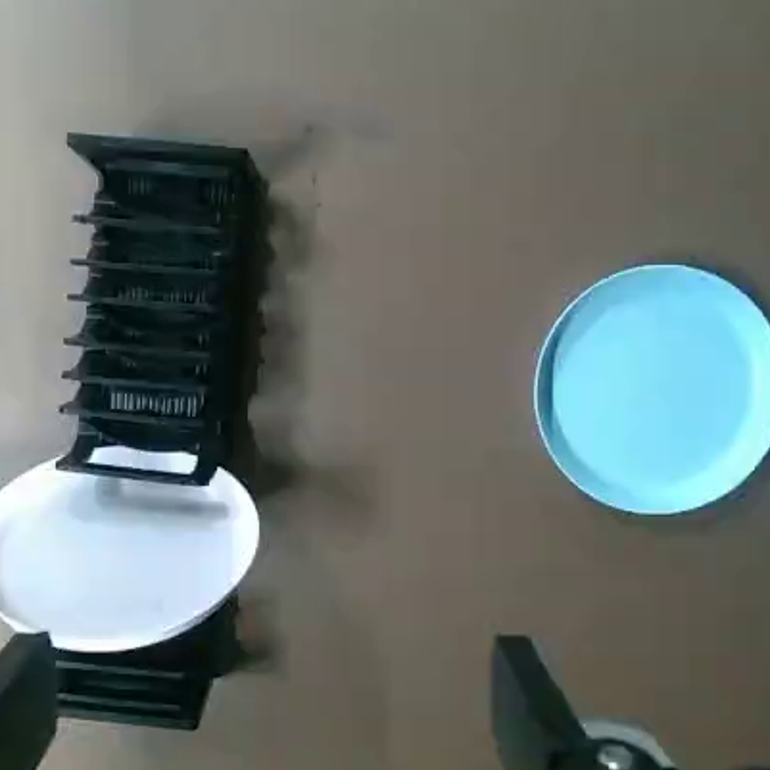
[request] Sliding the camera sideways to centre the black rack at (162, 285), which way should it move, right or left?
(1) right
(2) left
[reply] 2
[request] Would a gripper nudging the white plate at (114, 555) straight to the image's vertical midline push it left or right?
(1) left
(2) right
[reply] 2
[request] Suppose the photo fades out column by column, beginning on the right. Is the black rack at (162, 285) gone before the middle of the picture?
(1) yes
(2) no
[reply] 2
